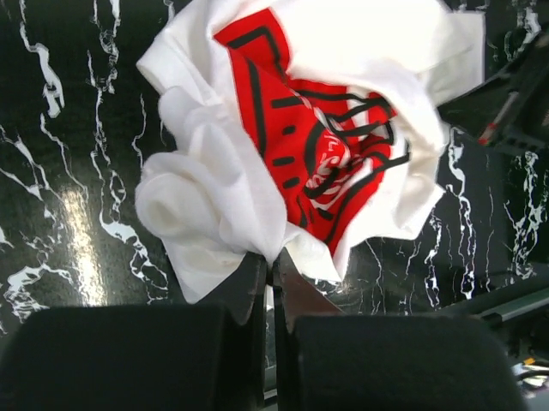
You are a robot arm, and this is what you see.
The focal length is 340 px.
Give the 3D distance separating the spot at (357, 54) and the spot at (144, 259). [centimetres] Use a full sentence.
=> Between the spot at (357, 54) and the spot at (144, 259), the distance is 25.6 cm.
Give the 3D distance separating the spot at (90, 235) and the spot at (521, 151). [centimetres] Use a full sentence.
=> Between the spot at (90, 235) and the spot at (521, 151), the distance is 40.7 cm.
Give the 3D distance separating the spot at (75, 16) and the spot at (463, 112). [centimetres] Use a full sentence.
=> Between the spot at (75, 16) and the spot at (463, 112), the distance is 36.5 cm.
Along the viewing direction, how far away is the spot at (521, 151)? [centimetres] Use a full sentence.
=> Along the camera's viewing axis, the spot at (521, 151) is 32.3 cm out.
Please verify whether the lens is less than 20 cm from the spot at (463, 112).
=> no
